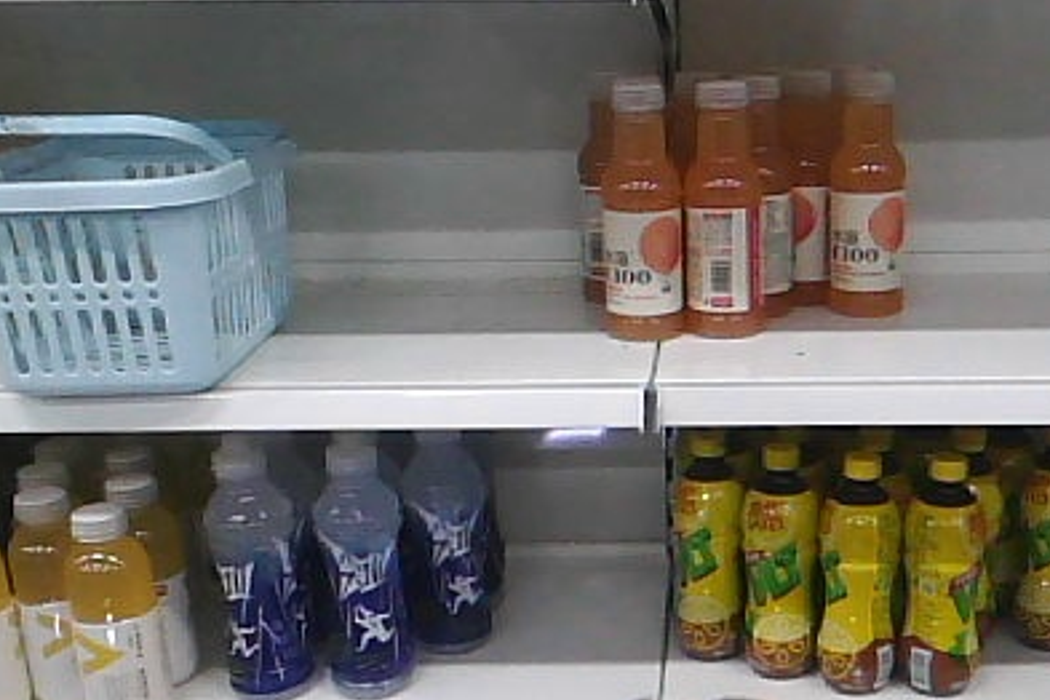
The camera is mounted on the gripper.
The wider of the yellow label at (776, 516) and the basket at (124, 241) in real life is the basket.
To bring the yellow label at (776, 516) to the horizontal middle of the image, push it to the left.
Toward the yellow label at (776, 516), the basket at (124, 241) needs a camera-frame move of 44.6 cm right, 19.1 cm down and 19.9 cm forward.
